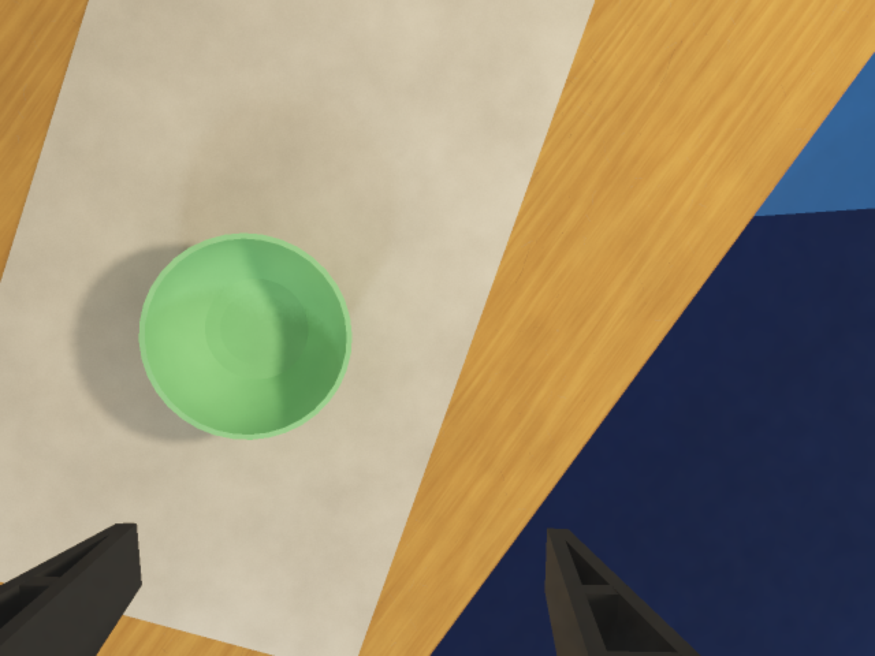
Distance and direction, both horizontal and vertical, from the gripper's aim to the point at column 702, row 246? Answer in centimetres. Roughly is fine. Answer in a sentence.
In the plane normal to the approach direction, the tool must move to align with the point at column 702, row 246 by 18 cm right and 3 cm up.
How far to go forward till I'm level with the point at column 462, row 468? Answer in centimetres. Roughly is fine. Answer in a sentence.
Along the gripper's pointing direction, the point at column 462, row 468 lies ahead of the fingertips by 32 cm.
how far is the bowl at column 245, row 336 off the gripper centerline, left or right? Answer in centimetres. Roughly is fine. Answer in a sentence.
Relative to the jaws, the side-to-side position of the bowl is 10 cm left.
